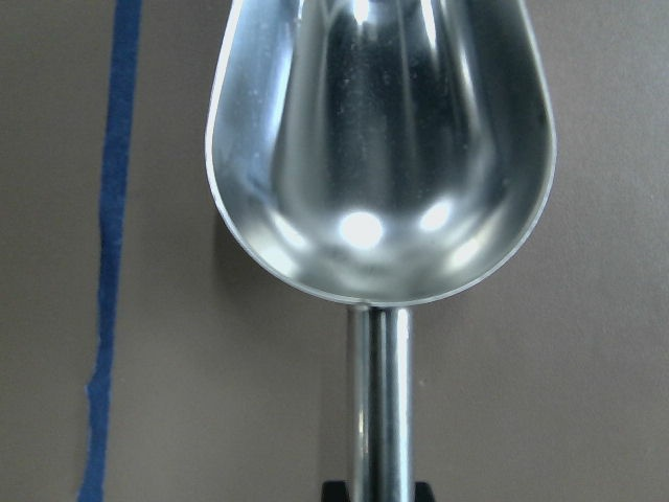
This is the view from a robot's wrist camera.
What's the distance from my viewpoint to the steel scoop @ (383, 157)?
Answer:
Roughly 149 mm.
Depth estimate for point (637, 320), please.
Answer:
Roughly 186 mm.
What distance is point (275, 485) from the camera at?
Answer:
Roughly 186 mm.
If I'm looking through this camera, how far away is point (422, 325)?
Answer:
Roughly 184 mm.
